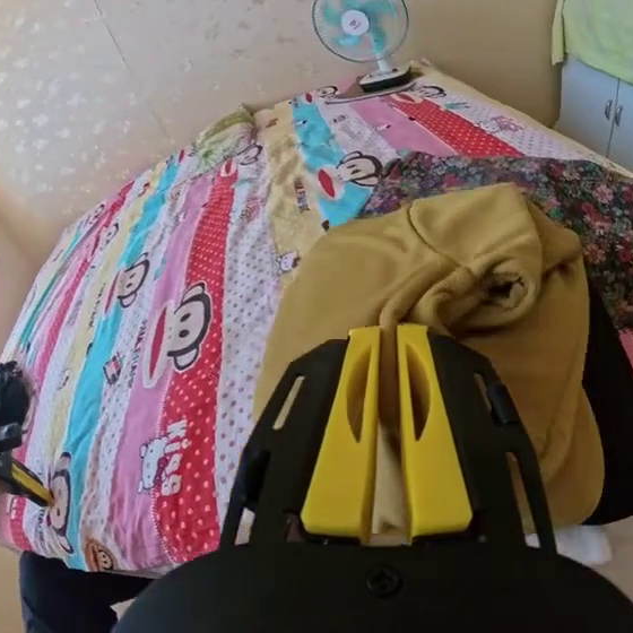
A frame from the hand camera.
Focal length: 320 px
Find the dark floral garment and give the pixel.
632,236

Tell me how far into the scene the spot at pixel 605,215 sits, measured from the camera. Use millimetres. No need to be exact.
363

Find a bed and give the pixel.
168,293

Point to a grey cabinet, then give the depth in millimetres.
632,121, 841 mm

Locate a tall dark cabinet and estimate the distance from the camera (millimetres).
Not in this picture.

